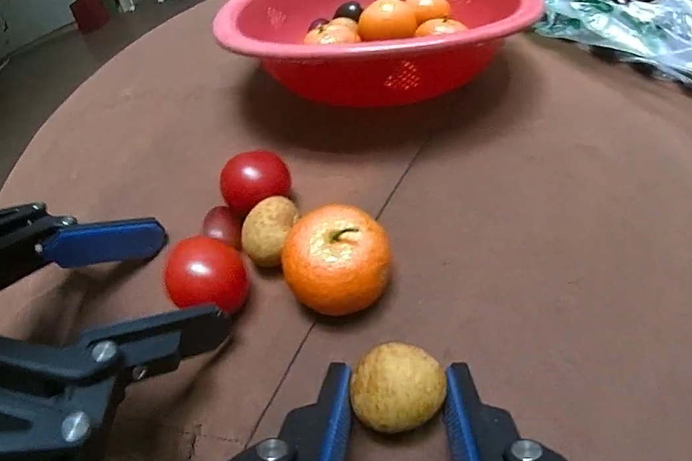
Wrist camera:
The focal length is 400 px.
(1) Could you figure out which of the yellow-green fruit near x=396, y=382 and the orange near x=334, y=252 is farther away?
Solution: The orange
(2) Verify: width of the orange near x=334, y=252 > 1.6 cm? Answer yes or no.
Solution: Yes
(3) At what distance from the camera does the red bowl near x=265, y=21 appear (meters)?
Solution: 0.221 m
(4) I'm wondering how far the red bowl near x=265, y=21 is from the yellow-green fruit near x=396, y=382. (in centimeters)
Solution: 24.6 cm
